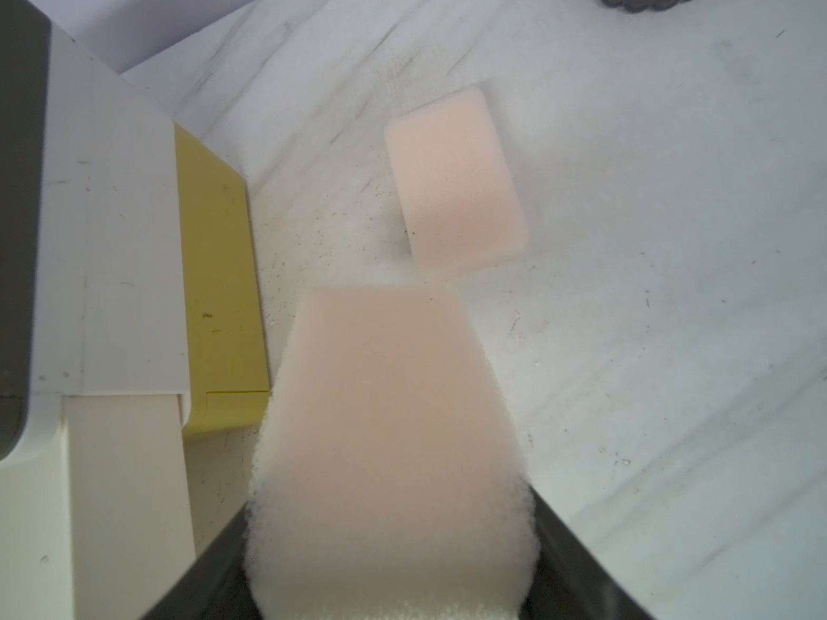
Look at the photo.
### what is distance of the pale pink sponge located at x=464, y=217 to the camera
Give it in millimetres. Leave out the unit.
223

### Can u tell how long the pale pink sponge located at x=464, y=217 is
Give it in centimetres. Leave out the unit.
11.4

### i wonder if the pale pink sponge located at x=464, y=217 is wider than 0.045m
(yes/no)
Yes

